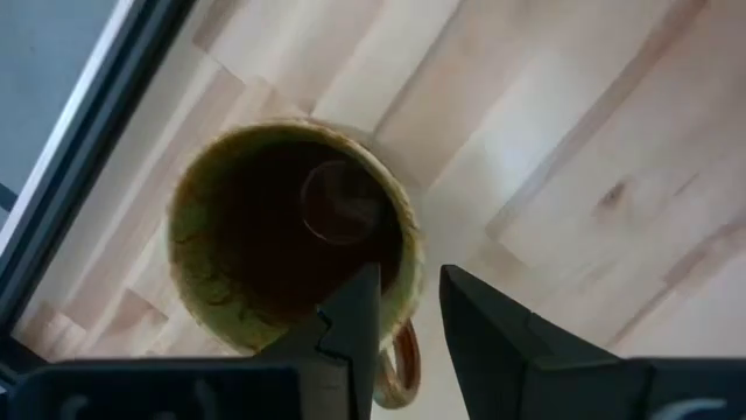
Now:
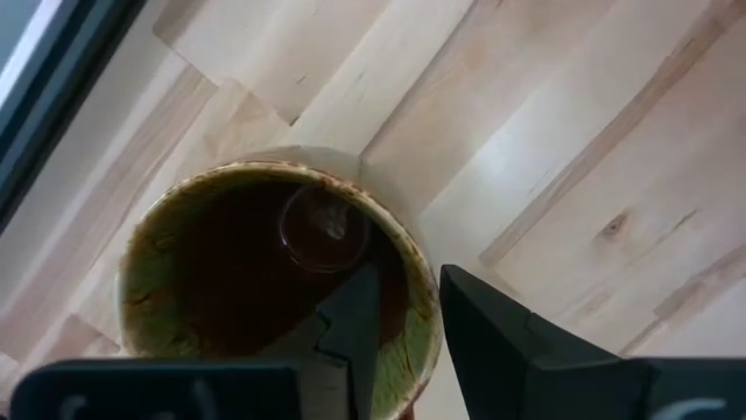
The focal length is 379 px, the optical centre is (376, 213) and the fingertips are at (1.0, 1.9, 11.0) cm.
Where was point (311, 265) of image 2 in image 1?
[331, 237]
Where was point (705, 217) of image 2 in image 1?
[706, 183]
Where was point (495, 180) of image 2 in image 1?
[495, 155]
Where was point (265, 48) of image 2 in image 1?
[284, 48]
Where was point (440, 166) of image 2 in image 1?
[442, 145]
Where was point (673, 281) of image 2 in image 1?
[678, 247]
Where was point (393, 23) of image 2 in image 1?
[392, 19]
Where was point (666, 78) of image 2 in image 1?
[655, 49]
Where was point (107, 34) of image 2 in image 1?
[157, 44]
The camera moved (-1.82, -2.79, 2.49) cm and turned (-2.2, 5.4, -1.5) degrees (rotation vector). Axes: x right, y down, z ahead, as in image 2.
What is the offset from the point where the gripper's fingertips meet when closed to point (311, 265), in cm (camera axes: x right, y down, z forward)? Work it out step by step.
Same point in image 1: (331, 237)
Lens distortion: small
Without the rotation = (331, 237) rotated by (2.2, -5.4, 1.5) degrees = (294, 221)
Parallax in y = 221 − 265 = -44 px
Pixels from centre = 221 − 213 = 8 px
Depth = (focal length × move down − pixels from centre × move ahead) ÷ parallax = (379 × (-2.79) − 8 × 2.49) ÷ (-44) = (-1057.41 − 19.92) ÷ (-44) = -1077.33 ÷ (-44) = 24.5 cm
Right of the camera = (x − centre x) × depth ÷ focal length = (311 − 376) × 24.5 ÷ 379 = -4.2 cm
Down from the camera = (y − centre y) × depth ÷ focal length = (265 − 213) × 24.5 ÷ 379 = 3.4 cm
Offset = (right, down, depth) − fingertips = (-4.2, 3.4, 24.5) − (1.0, 1.9, 11.0) = (-5.2, 1.5, 13.5) cm
Between the fingers? no
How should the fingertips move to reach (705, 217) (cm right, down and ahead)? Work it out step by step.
Same point in image 1: (706, 183)
Lens distortion: small
Without the rotation = (706, 183) rotated by (2.2, -5.4, 1.5) degrees = (649, 179)
Parallax in x = 649 − 705 = -56 px
Pixels from centre = 649 − 376 = 273 px
Depth = (focal length × move right − pixels from centre × move ahead) ÷ parallax = (379 × (-1.82) − 273 × 2.49) ÷ (-56) = (-689.78 − 679.77) ÷ (-56) = -1369.55 ÷ (-56) = 24.5 cm
Right of the camera ≈ 21.6 cm
Down from the camera ≈ 0.3 cm
Offset = (right, down, depth) − fingertips = (21.6, 0.3, 24.5) − (1.0, 1.9, 11.0) = (20.6, -1.6, 13.5) cm
Between the fingers? no
